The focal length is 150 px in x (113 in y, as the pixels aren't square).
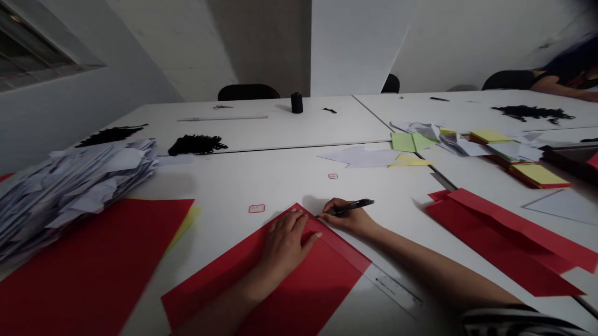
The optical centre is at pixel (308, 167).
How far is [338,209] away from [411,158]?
0.391 m

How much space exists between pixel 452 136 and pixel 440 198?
349 mm

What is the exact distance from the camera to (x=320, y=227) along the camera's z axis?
12.81 inches

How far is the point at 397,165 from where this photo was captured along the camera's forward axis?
475 millimetres

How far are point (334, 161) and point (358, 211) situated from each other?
0.777 feet

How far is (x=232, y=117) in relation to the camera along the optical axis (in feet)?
2.268

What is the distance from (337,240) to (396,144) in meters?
0.477

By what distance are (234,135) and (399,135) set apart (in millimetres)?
651

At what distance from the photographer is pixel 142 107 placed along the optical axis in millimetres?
825

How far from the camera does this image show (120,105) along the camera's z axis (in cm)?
117.3

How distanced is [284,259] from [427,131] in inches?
28.16

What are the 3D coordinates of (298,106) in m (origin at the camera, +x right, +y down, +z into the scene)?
(-0.046, -0.387, 0.707)

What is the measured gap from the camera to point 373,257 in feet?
0.929

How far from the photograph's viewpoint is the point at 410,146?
1.782 feet

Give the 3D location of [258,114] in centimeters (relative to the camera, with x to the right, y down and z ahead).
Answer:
(-24.0, -34.2, 71.4)

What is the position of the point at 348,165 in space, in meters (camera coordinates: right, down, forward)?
(0.130, -0.008, 0.473)

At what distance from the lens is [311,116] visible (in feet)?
2.317

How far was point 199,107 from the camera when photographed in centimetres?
77.8
